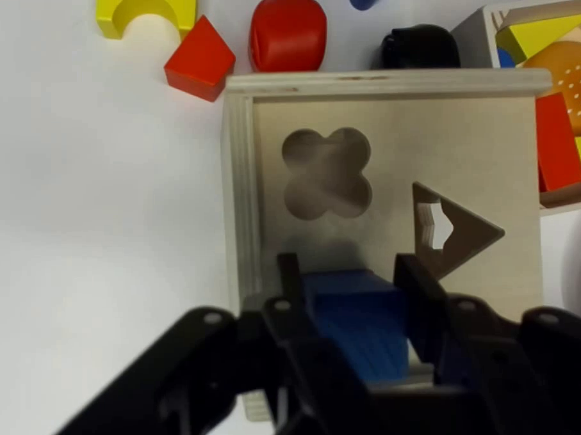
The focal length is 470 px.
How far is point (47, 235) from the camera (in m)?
0.31
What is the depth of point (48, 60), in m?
0.31
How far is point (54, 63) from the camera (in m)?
0.31
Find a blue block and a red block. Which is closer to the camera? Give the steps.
Blue block: at (357, 304), depth ≈ 15.6 cm
Red block: at (200, 63), depth ≈ 28.5 cm
Compare the depths: 15.6 < 28.5
Closer: blue block
